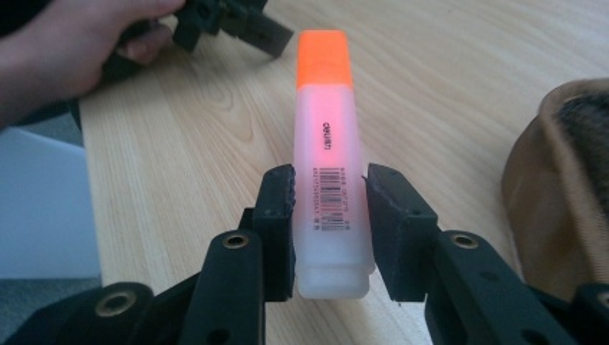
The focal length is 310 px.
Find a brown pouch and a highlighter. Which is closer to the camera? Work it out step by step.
Brown pouch: pixel (555, 183), depth ≈ 11.6 cm
Highlighter: pixel (331, 222), depth ≈ 8.4 cm
Compare the depths: 8.4 < 11.6
Answer: highlighter
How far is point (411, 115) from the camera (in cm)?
19.6
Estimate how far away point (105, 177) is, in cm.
19.5
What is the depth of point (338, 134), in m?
0.10
